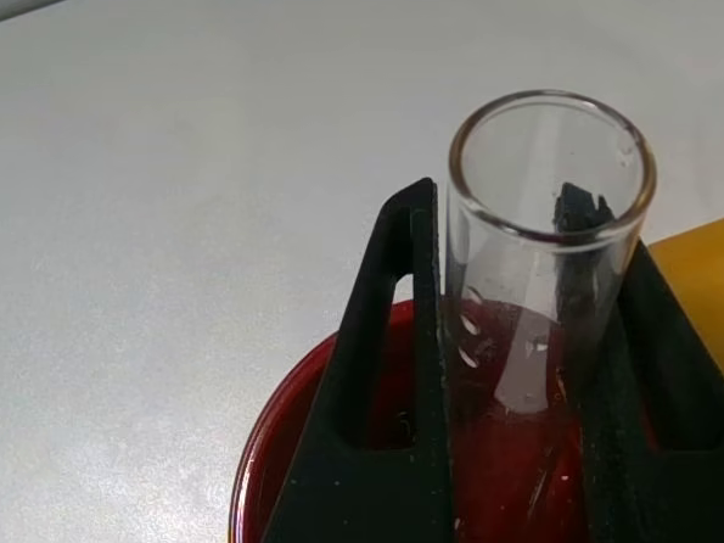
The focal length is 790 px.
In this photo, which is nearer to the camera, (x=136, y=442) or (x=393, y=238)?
(x=393, y=238)

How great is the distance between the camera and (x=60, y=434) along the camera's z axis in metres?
0.252

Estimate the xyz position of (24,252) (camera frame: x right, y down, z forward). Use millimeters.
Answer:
(-111, -7, 270)

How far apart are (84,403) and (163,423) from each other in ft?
0.087

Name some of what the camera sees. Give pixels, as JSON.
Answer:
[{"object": "clear test tube", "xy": [544, 206]}]

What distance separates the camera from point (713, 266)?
0.715 ft

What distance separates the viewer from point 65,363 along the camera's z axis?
25.8cm

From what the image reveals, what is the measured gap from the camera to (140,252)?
26.3 centimetres

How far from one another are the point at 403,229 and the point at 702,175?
160 mm

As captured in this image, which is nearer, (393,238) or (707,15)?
(393,238)

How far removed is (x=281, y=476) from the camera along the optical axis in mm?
151

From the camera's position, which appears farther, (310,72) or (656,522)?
(310,72)

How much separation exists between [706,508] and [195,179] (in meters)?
0.219

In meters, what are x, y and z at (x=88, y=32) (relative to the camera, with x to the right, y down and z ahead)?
(-0.097, -0.086, 0.287)

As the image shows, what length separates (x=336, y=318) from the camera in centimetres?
24.7

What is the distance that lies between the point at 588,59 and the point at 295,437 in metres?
0.170

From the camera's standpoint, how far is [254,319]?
251 mm

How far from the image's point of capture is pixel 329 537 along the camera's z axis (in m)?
0.075
